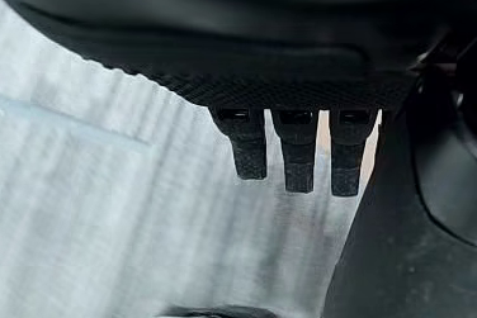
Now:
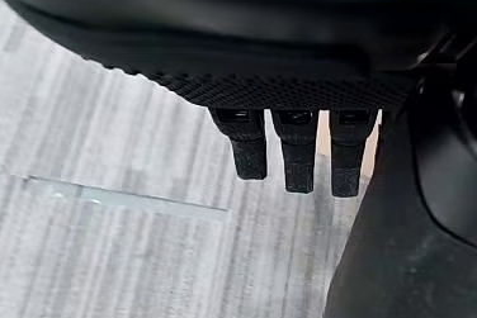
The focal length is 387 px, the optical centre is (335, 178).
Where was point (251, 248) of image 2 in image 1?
[172, 187]
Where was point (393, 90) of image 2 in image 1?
on the gripper
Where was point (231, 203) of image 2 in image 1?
[155, 137]
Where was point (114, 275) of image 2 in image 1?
[11, 194]
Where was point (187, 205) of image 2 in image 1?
[104, 131]
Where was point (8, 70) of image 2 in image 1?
out of view
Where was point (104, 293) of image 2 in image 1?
out of view
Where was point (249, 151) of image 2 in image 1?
on the gripper
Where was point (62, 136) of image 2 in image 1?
out of view
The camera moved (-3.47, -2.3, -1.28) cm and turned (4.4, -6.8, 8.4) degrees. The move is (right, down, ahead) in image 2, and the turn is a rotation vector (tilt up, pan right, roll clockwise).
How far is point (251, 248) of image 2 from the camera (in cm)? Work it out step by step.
Same point in image 1: (172, 187)
Lens distortion: small
Without the rotation = (172, 187) rotated by (-4.4, 6.8, -8.4) degrees = (228, 235)
Shift in x = 228 − 251 = -23 px
Pixels from centre = 228 − 335 = -107 px
Depth = (focal length × move right − pixels from centre × move ahead) ÷ shift = (387 × (-3.47) − (-107) × (-1.28)) ÷ (-23) = (-1342.89 − 136.96) ÷ (-23) = -1479.85 ÷ (-23) = 64.3 cm
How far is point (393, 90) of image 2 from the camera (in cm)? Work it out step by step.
Same point in image 1: it moves with the camera, so can't triangulate
Depth ≈ 7.4 cm
